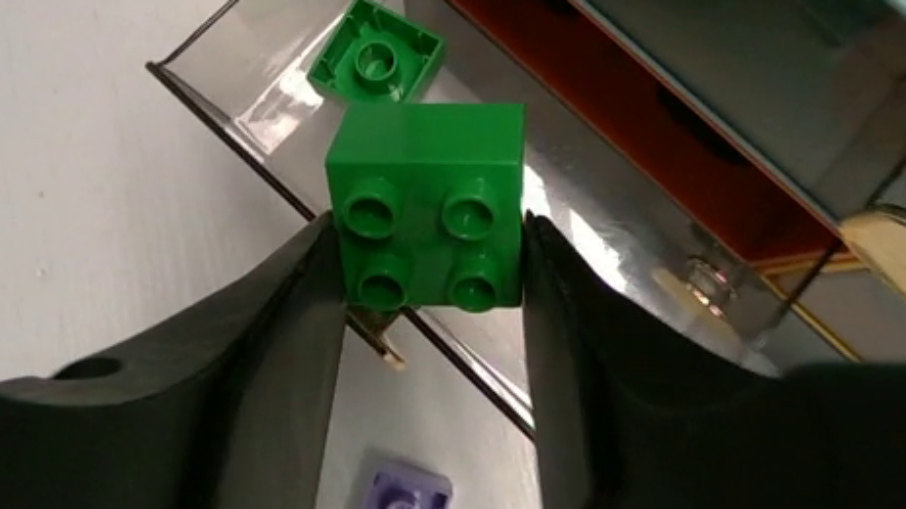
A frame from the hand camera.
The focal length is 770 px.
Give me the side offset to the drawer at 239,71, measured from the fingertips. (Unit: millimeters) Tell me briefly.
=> For the drawer at 239,71: 63 mm left.
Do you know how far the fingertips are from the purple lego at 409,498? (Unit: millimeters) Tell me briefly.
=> About 188 mm from the purple lego at 409,498.
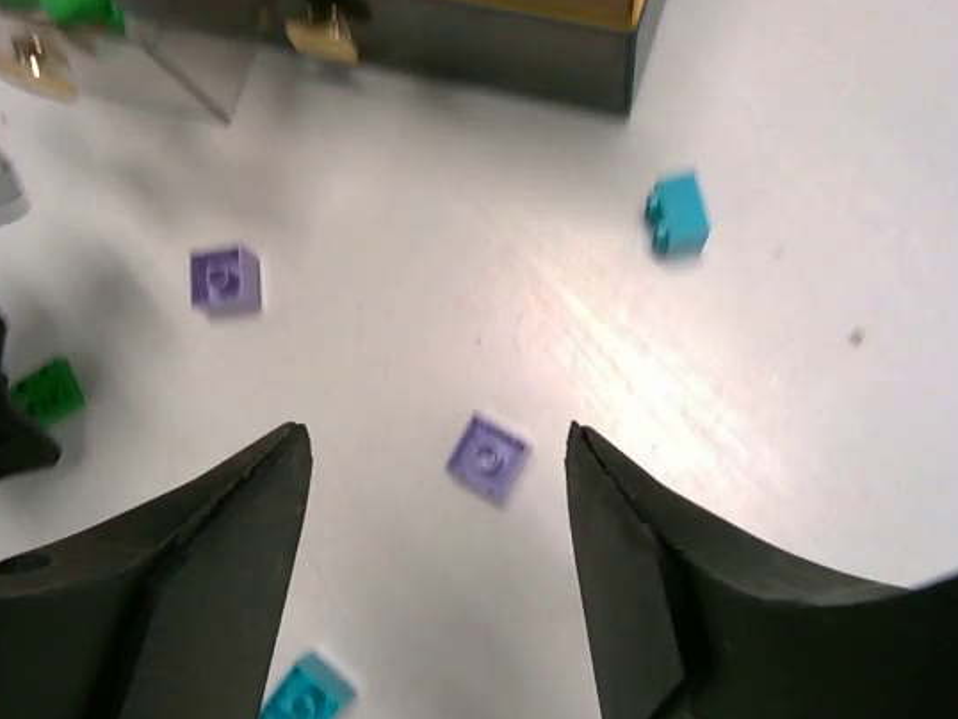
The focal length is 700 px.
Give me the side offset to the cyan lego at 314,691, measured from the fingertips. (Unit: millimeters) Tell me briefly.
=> For the cyan lego at 314,691: 69 mm left.
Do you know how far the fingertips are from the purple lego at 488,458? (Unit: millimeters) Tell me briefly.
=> About 199 mm from the purple lego at 488,458.
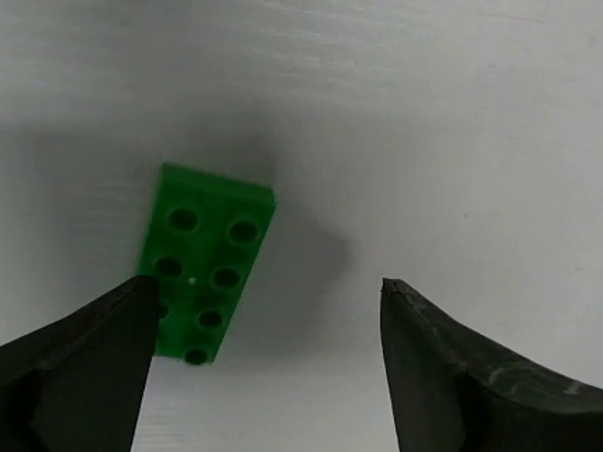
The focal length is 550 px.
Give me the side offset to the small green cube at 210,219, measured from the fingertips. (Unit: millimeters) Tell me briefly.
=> For the small green cube at 210,219: 15 mm left.
